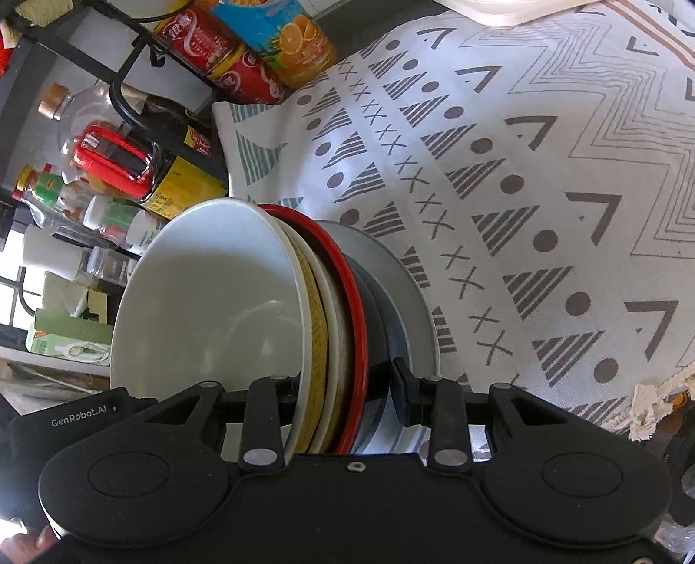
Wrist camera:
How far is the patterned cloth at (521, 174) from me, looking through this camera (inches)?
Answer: Roughly 7.6 inches from the viewpoint.
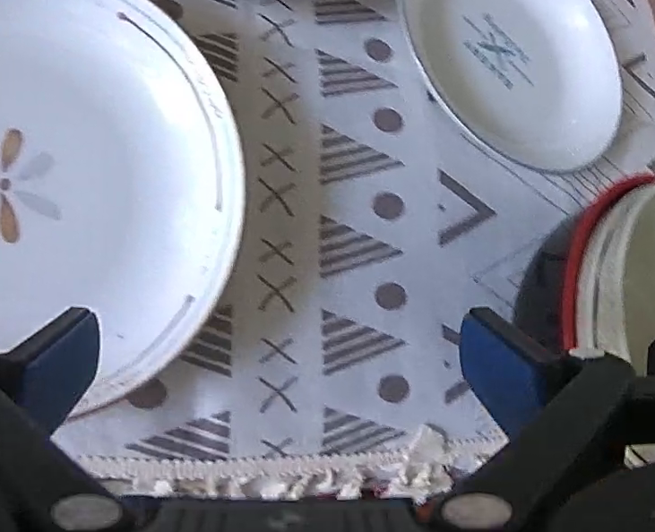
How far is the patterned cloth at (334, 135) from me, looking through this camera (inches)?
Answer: Roughly 12.8 inches from the viewpoint.
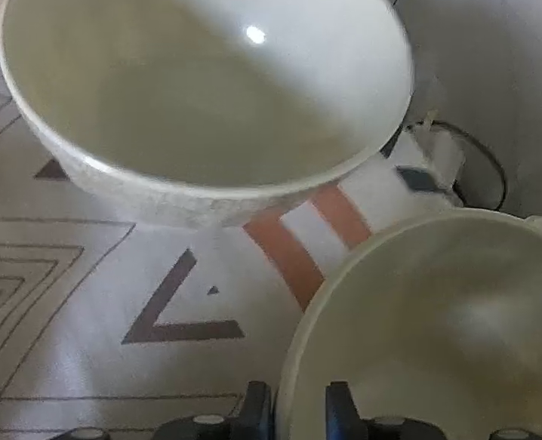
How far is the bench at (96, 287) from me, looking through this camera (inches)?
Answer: Roughly 7.9 inches from the viewpoint.
